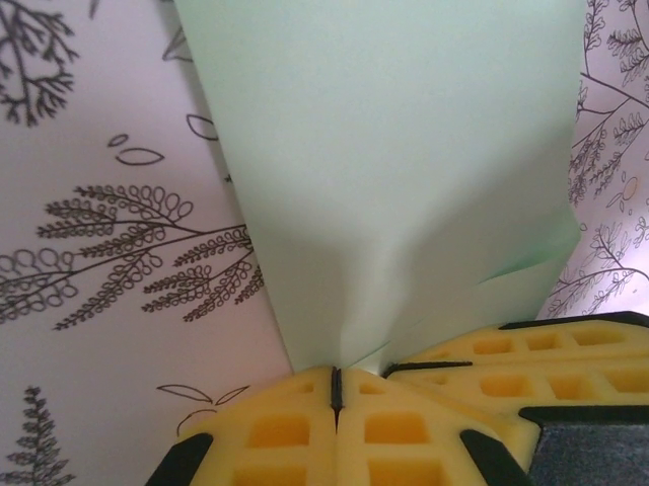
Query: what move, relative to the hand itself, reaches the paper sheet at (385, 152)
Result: right 1cm, up 5cm and forward 1cm
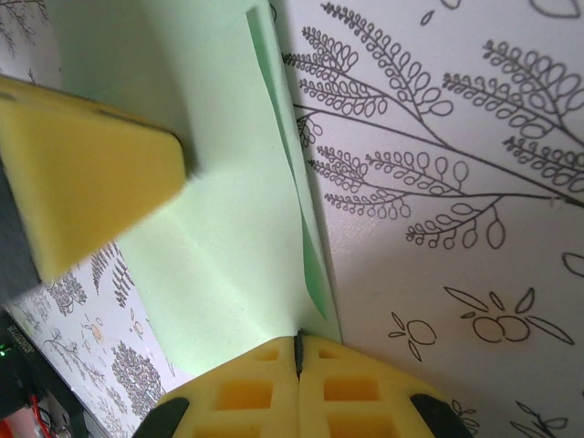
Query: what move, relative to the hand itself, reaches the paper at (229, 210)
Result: left 2cm, up 3cm and forward 2cm
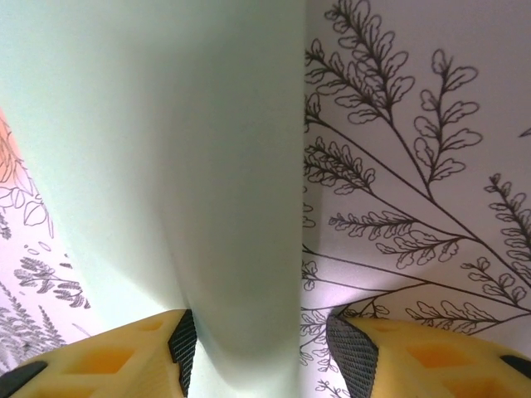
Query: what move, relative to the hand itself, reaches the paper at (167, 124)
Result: left 2cm, up 6cm and forward 0cm
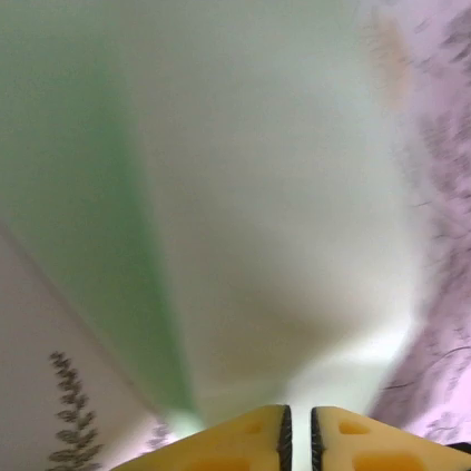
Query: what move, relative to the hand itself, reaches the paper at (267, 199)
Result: left 1cm, up 4cm and forward 3cm
